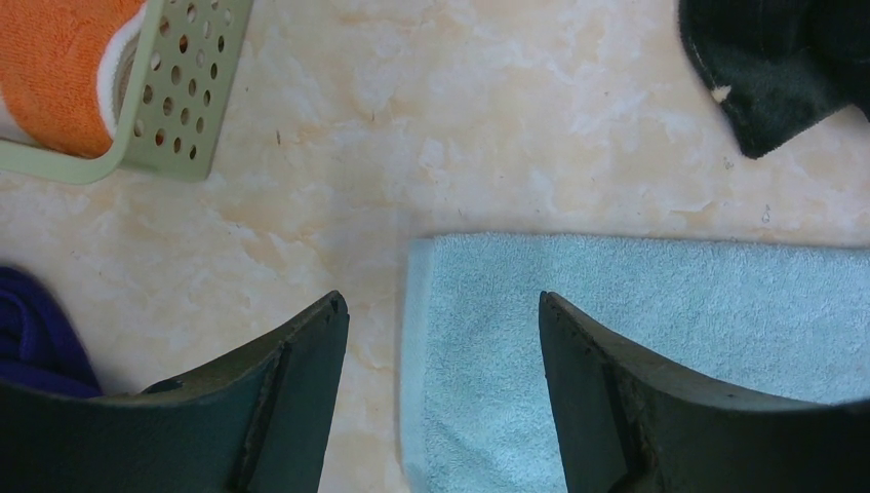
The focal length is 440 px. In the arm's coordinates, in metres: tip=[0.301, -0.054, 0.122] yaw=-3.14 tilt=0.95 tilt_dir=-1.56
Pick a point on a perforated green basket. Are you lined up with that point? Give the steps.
Perforated green basket: pixel (191, 36)
Going straight down, the gripper lands at: (444, 294)
Offset right in the image ≈ -0.118 m
Offset up in the image ≈ 0.120 m
Image right, in the arm's axes = (cos(yaw), sin(yaw)) = (cos(-3.14), sin(-3.14)) = (-1.000, -0.002)
Image up, in the arm's axes = (-sin(yaw), cos(yaw)) = (0.002, -1.000)
Move = offset right × image right + offset up × image up = -0.118 × (-1.000, -0.002) + 0.120 × (0.002, -1.000) = (0.118, -0.120) m
Target = tip + move = (0.301, -0.054) + (0.118, -0.120) = (0.419, -0.174) m
Length of the move = √(0.118² + (-0.120)²) = 0.168 m
Lined up (within 0.02 m)? 0.168 ≥ 0.02, so no
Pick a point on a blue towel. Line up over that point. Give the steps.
Blue towel: pixel (750, 310)
Going straight down, the gripper lands at: (444, 294)
Offset right in the image ≈ 0.179 m
Offset up in the image ≈ -0.009 m
Image right, in the arm's axes = (cos(yaw), sin(yaw)) = (cos(-3.14), sin(-3.14)) = (-1.000, -0.002)
Image up, in the arm's axes = (-sin(yaw), cos(yaw)) = (0.002, -1.000)
Move = offset right × image right + offset up × image up = 0.179 × (-1.000, -0.002) + (-0.009) × (0.002, -1.000) = (-0.179, 0.009) m
Target = tip + move = (0.301, -0.054) + (-0.179, 0.009) = (0.122, -0.045) m
Length of the move = √((-0.179)² + 0.009²) = 0.179 m
Lined up before moving (within 0.02 m)? 0.179 ≥ 0.02, so no
